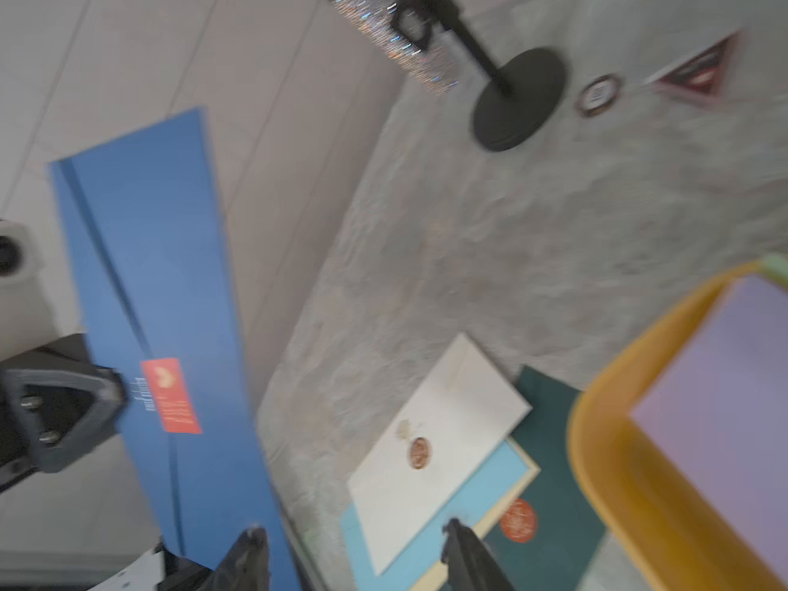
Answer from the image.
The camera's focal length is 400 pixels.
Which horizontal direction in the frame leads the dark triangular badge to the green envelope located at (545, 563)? left
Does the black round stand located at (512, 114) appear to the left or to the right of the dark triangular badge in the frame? left
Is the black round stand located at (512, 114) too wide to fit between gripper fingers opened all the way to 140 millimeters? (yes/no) no
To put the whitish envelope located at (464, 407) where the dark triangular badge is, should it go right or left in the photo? right
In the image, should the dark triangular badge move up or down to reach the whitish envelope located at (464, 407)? down
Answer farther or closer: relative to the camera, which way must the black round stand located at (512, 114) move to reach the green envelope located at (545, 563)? closer
